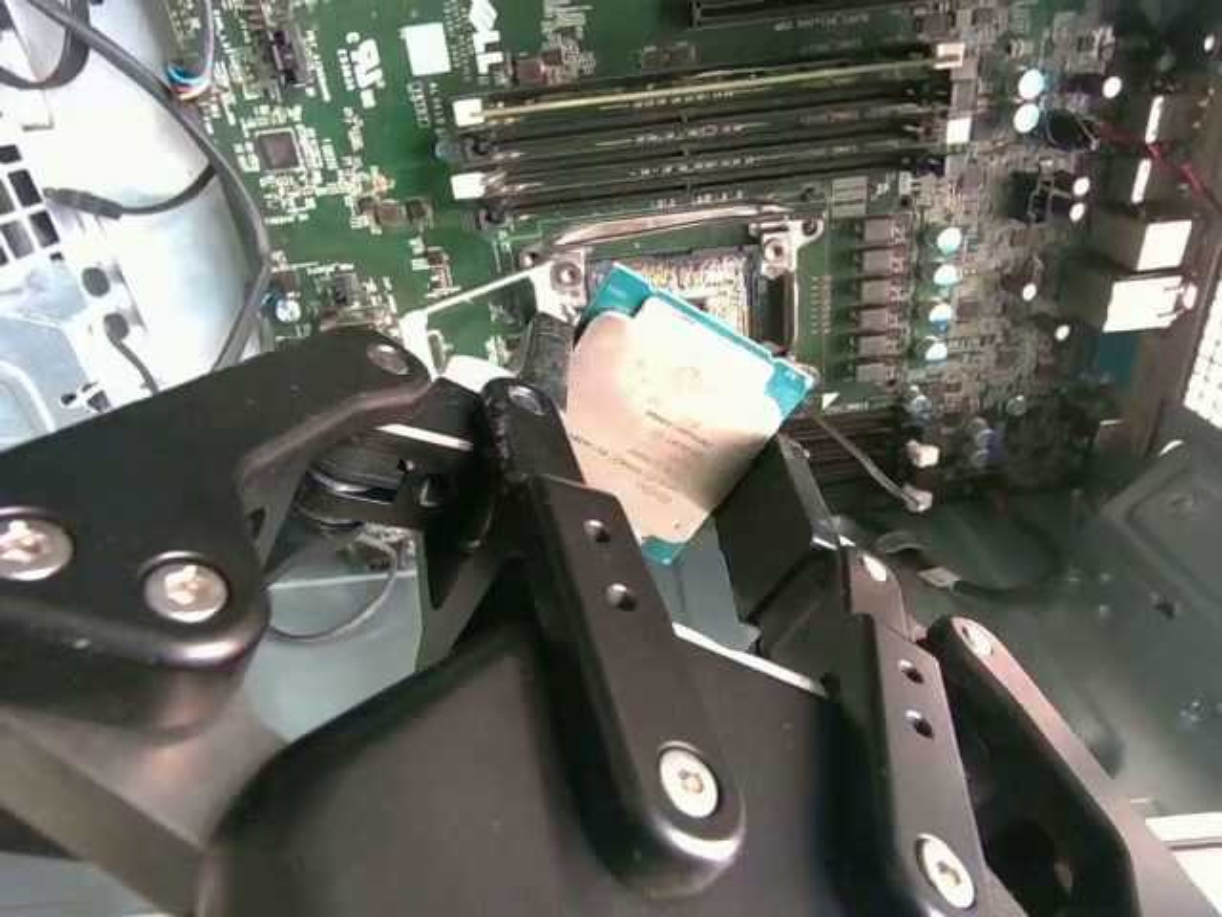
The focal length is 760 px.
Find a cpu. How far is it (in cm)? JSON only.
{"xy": [684, 411], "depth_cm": 14.4}
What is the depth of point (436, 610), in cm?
10.3
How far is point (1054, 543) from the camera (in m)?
0.28
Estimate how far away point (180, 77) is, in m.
0.21
